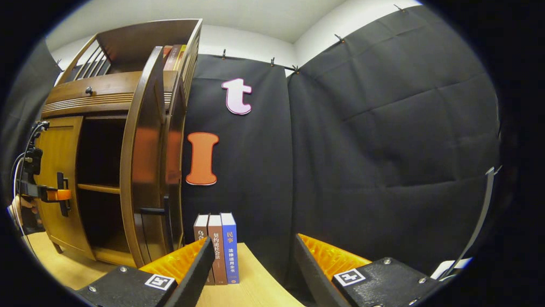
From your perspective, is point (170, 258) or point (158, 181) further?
point (158, 181)

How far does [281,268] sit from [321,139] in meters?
0.960

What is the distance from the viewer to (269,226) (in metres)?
0.948

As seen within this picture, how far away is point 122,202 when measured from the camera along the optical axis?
0.099 m

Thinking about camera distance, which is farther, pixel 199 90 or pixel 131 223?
pixel 199 90

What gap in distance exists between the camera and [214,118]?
0.944 meters

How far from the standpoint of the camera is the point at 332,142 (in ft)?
2.802

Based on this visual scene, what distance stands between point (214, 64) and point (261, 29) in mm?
1628

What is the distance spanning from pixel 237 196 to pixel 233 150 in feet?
0.984

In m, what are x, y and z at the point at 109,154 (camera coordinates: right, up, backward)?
(-0.783, 0.002, -0.557)

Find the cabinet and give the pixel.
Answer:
(106, 94)

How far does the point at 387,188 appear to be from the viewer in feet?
1.848

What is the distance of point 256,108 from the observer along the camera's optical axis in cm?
106.0

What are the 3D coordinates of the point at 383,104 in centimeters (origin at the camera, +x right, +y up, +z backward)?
(49.0, 23.6, -60.6)

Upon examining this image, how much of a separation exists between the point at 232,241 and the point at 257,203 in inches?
20.64

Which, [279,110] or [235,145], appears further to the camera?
[279,110]

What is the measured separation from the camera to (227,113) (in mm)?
983

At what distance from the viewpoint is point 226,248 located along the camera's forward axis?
0.423m
